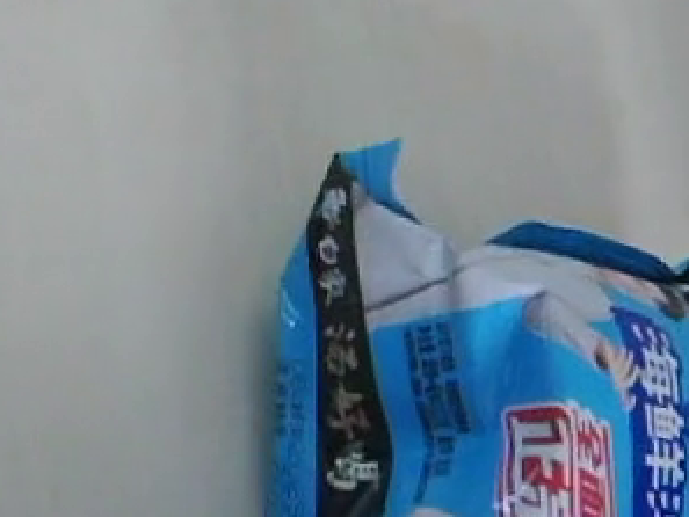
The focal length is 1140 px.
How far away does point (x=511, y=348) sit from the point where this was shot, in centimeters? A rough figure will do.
20 cm.

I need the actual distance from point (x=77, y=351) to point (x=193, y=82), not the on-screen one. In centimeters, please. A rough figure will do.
6 cm.

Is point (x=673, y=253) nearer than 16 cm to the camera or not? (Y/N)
N.

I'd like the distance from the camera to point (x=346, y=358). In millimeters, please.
201 mm.

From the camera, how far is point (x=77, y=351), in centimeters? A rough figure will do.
20 cm.

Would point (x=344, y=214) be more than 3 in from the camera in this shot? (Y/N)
Y.

